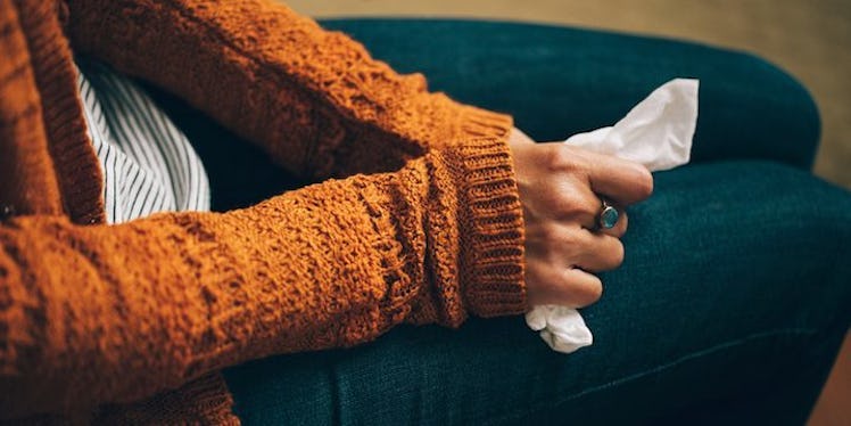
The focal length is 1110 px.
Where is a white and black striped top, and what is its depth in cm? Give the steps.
Pixel: (138, 149)
Edges: (83, 62), (176, 210)
Apparent size = sqrt((176 - 83)**2 + (210 - 62)**2) = 175 px
Real size ~ 10.2 cm
Distance = focal length * real size / apparent size = 1110 * 10.2 / 175 = 64.7 cm
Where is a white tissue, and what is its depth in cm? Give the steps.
Pixel: (646, 147)
Edges: (548, 343), (678, 79)
Apparent size = sqrt((678 - 548)**2 + (343 - 79)**2) = 294 px
Real size ~ 16.7 cm
Distance = focal length * real size / apparent size = 1110 * 16.7 / 294 = 63.1 cm
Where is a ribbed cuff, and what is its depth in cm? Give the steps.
Pixel: (489, 229)
Edges: (480, 140), (496, 313)
Apparent size = sqrt((496 - 480)**2 + (313 - 140)**2) = 174 px
Real size ~ 9.3 cm
Distance = focal length * real size / apparent size = 1110 * 9.3 / 174 = 59.3 cm
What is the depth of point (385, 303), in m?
0.587
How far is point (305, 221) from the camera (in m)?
0.570
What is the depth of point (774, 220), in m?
0.681
